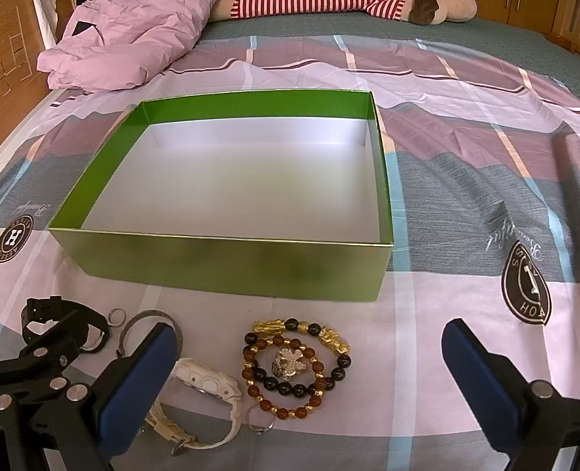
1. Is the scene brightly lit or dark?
Brightly lit
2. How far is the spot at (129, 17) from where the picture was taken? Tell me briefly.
Its depth is about 51.7 centimetres.
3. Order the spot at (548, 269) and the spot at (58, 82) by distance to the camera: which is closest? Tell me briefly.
The spot at (548, 269) is in front.
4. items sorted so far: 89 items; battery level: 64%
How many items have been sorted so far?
89 items
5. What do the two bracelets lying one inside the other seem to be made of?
Beads
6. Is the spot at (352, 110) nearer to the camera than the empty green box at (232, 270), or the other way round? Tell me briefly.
The empty green box at (232, 270).
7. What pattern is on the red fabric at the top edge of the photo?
It has red and white stripes.
